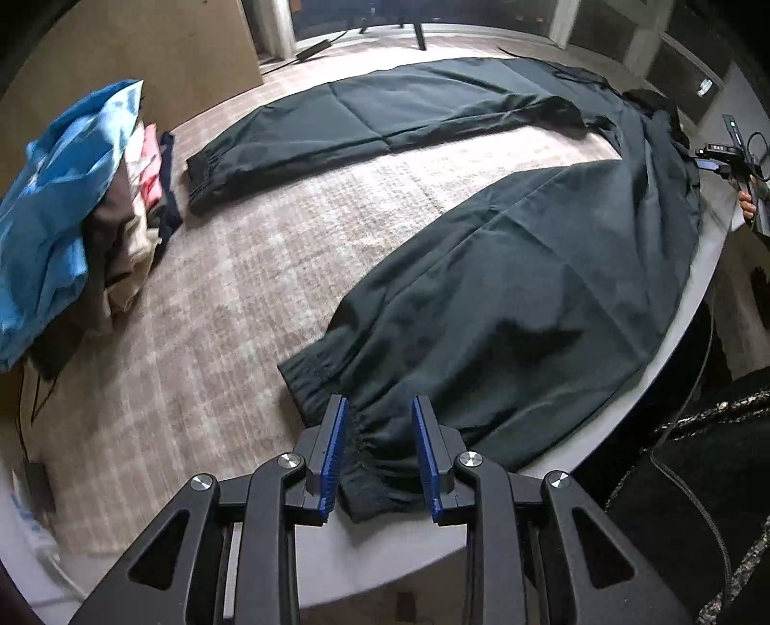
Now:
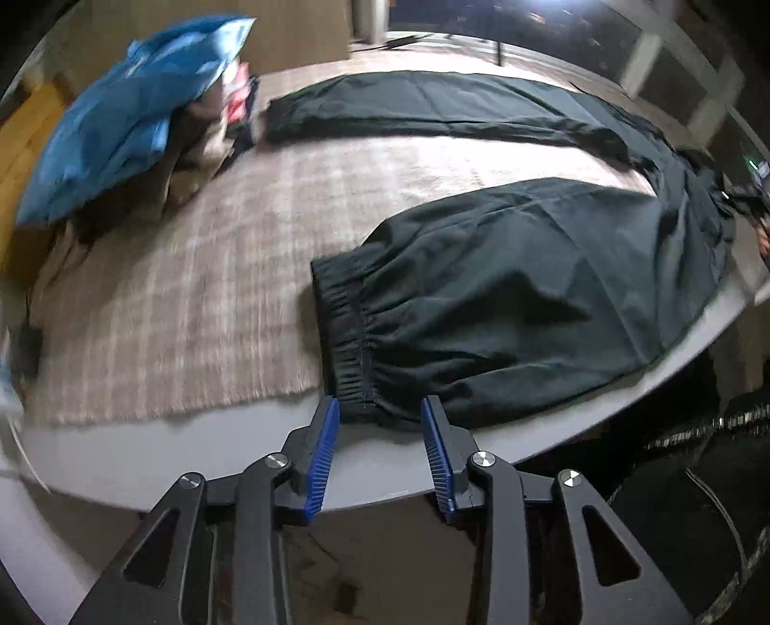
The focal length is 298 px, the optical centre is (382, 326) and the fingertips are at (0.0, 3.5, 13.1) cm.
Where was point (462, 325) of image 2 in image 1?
[455, 397]
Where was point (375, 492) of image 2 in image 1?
[407, 565]
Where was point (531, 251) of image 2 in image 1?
[511, 277]
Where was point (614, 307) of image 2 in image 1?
[605, 310]
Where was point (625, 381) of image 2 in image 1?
[629, 383]
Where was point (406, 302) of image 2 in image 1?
[392, 389]
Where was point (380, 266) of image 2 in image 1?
[353, 356]
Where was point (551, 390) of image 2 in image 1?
[557, 425]
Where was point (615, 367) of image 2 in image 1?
[616, 376]
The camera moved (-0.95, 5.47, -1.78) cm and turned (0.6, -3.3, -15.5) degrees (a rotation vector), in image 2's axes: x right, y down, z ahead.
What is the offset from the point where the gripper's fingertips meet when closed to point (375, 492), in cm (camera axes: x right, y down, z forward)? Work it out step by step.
Match in image 1: (407, 565)
Lens distortion: too large to triangulate
Depth ≈ 16.6 cm
Right of the camera ≈ -0.5 cm
Down from the camera ≈ 10.4 cm
Offset = (right, down, depth) - fingertips = (-0.5, 10.4, 16.6) - (0.0, 3.5, 13.1) = (-0.5, 6.9, 3.5) cm
If I closed now, would that point be between the fingertips? no
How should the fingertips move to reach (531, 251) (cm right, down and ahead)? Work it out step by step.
Match in image 1: (511, 277)
Lens distortion: too large to triangulate
Depth ≈ 18.8 cm
Right of the camera ≈ 10.5 cm
Down from the camera ≈ -5.4 cm
Offset = (right, down, depth) - fingertips = (10.5, -5.4, 18.8) - (0.0, 3.5, 13.1) = (10.5, -8.9, 5.7) cm
If I closed now, would that point be between the fingertips? no
